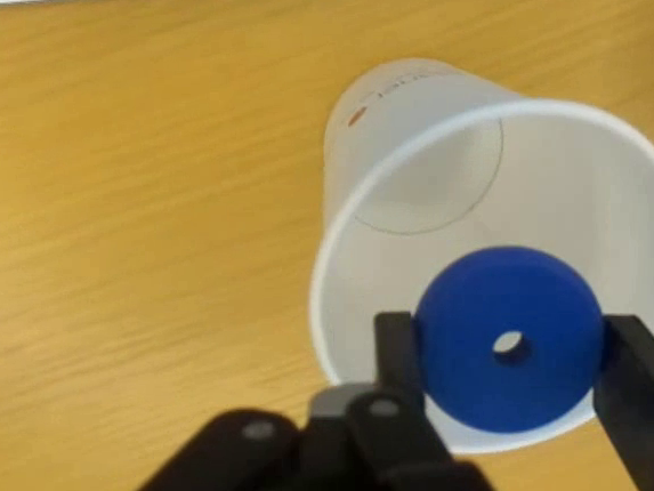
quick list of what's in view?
white cup, blue disc with a hole, black gripper, wood-grain surface

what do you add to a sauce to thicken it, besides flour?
cornstarch slurry

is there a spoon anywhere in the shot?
no

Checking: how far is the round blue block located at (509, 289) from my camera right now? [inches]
6.3 in

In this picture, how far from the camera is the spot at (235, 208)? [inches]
11.3 in

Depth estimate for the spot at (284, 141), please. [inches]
11.0 in

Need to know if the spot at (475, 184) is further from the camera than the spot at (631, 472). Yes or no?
yes

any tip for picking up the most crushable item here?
grip the cup lightly by its wall

